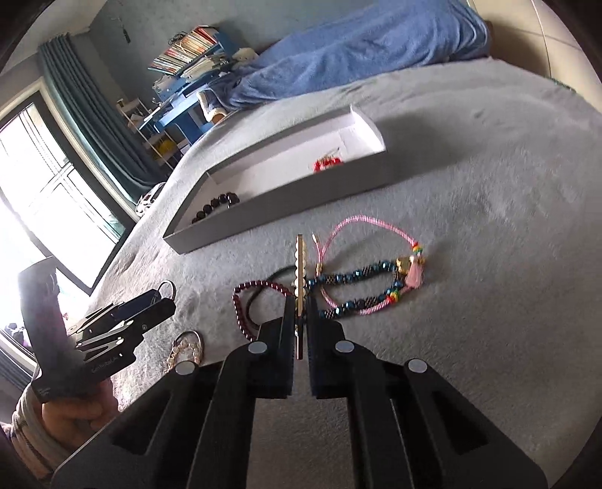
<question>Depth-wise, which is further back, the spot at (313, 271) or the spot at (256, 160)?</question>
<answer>The spot at (256, 160), by depth.</answer>
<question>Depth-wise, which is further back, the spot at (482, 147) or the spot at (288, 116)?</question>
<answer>The spot at (288, 116), by depth.</answer>
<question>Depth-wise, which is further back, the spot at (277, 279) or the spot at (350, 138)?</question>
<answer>The spot at (350, 138), by depth.</answer>
